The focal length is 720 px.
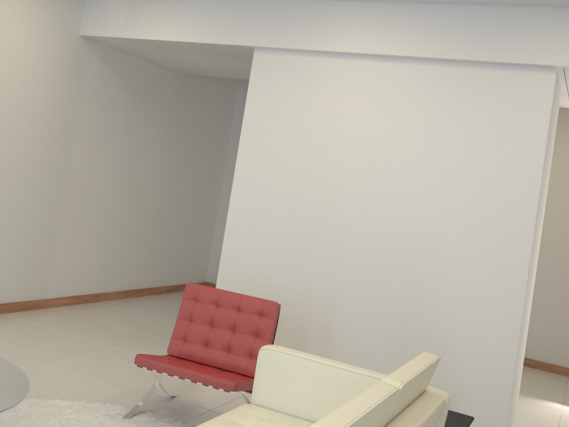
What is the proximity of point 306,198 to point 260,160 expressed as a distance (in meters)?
0.55

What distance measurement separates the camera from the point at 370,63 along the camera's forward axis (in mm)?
5861

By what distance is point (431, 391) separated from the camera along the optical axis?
3.49m

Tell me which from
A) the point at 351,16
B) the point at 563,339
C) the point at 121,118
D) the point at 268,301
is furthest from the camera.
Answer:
the point at 563,339

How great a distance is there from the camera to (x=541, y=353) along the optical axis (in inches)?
337

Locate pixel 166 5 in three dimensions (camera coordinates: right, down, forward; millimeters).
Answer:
(-1106, -1954, 6552)

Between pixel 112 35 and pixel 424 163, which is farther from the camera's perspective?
pixel 112 35

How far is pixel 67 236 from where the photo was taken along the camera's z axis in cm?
734

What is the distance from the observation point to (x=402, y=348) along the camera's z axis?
571cm

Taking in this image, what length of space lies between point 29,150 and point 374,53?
3318mm

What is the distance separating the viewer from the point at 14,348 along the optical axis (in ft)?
18.5

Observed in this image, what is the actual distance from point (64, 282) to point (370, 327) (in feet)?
11.0

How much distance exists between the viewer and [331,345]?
5.93 metres

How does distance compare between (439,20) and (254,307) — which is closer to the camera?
(254,307)

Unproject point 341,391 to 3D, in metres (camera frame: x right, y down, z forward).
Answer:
(0.28, 0.87, 3.65)

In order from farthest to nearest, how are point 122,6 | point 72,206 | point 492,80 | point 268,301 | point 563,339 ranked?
1. point 563,339
2. point 72,206
3. point 122,6
4. point 492,80
5. point 268,301

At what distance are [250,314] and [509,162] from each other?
2247mm

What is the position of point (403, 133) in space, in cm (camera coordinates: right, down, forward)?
(94, -64, 574)

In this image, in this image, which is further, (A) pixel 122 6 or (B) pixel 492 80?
(A) pixel 122 6

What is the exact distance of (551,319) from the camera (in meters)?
8.54

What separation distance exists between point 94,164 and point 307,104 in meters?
2.68

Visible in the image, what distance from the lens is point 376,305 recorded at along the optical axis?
19.0ft

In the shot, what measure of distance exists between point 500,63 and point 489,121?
1.45 ft
